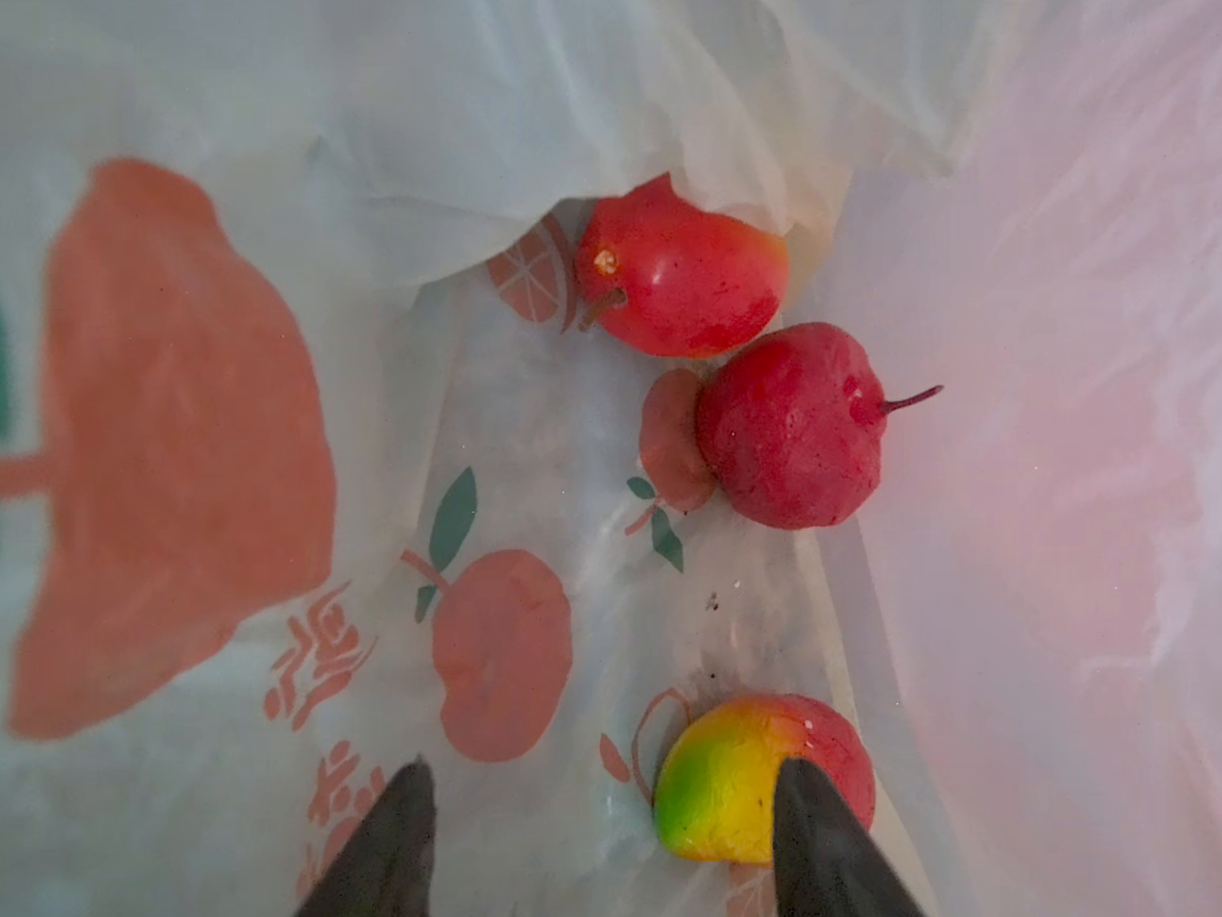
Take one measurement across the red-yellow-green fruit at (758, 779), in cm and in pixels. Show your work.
True size ≈ 7.1 cm
Edges: (655, 819), (860, 740)
Size in pixels = √((860 - 655)² + (819 - 740)²) = 220 px
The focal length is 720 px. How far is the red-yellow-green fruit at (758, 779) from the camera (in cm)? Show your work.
Distance from the camera = focal length · true size / size in pixels = 720 · 7.1 / 220 = 23.2 cm
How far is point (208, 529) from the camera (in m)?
0.133
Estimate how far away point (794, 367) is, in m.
0.223
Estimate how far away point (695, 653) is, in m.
0.240
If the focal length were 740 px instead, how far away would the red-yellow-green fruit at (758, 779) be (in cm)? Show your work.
Distance from the camera = focal length · true size / size in pixels = 740 · 7.1 / 220 = 23.9 cm
